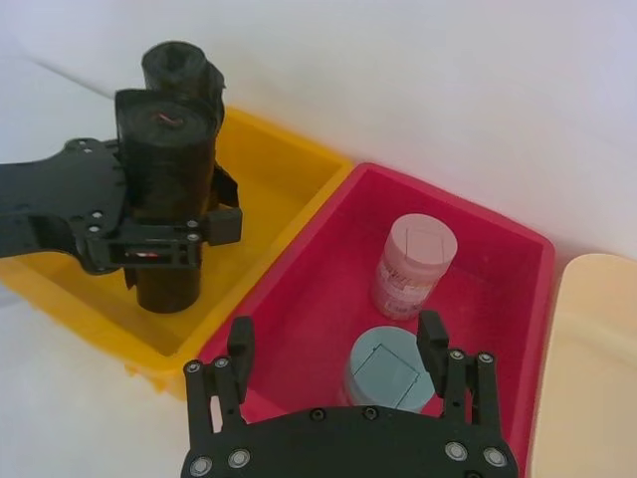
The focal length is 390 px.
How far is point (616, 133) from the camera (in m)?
0.268
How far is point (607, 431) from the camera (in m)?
0.295
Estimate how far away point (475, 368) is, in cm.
14.3
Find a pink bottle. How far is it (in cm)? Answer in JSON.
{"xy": [413, 263], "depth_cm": 27.6}
